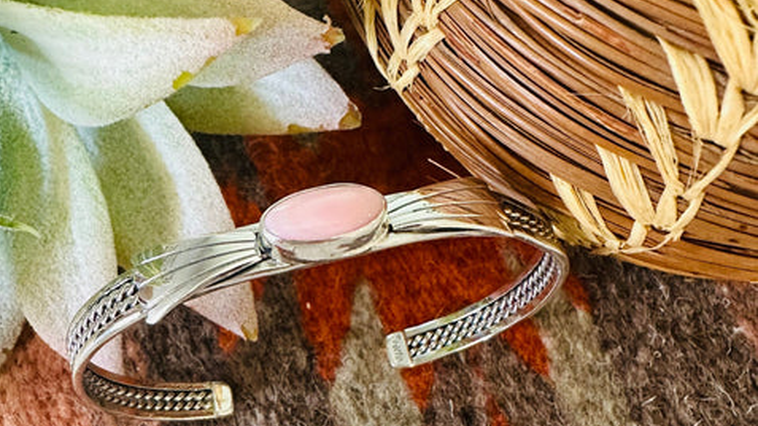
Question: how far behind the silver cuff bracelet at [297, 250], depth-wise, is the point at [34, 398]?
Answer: 32 millimeters

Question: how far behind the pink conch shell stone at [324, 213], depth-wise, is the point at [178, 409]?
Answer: 31 millimeters

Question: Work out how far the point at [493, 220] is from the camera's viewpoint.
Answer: 201 millimeters

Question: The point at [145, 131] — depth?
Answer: 204 millimeters

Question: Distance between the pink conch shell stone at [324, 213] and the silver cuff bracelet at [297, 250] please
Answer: 6 millimeters

